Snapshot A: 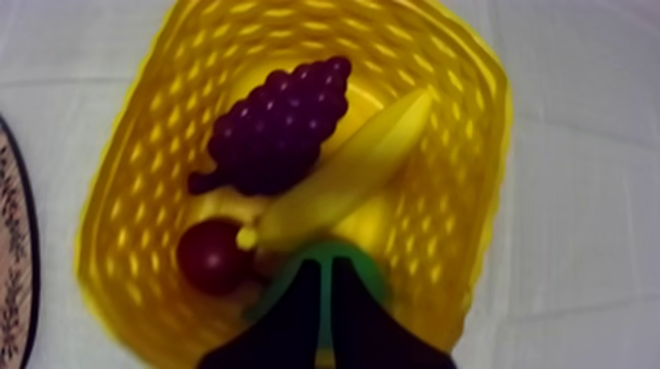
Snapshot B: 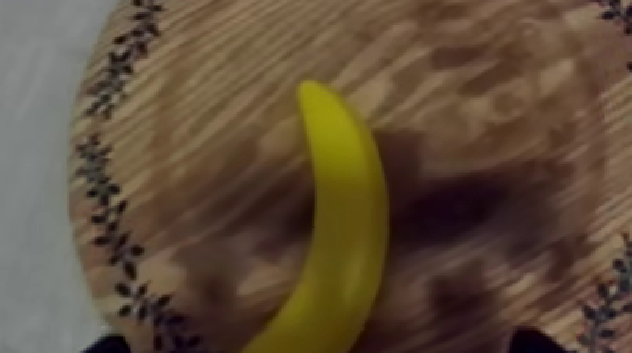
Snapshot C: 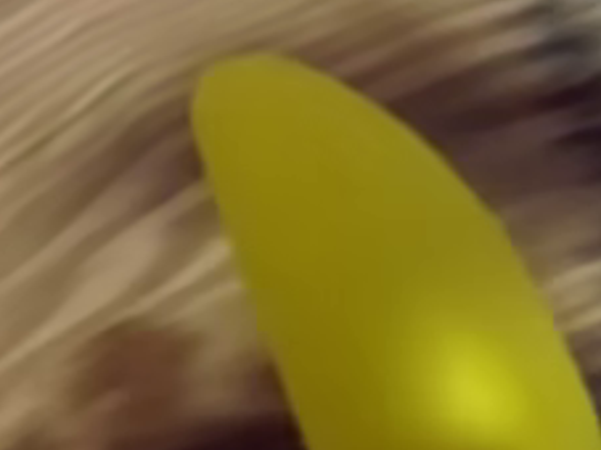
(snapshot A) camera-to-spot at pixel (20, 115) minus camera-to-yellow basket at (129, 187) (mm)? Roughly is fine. approximately 63mm
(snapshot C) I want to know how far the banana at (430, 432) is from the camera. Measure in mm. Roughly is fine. approximately 95mm
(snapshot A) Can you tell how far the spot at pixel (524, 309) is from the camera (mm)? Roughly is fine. approximately 271mm
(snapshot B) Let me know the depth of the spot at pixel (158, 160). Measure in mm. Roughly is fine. approximately 285mm
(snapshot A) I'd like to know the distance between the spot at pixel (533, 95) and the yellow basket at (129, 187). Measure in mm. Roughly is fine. approximately 315mm
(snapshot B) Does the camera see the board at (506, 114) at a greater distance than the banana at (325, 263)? yes
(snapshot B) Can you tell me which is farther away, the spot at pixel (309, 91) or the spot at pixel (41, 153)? the spot at pixel (41, 153)
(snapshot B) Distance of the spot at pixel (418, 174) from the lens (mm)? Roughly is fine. approximately 266mm
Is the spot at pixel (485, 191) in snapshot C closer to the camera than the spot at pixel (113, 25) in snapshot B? yes
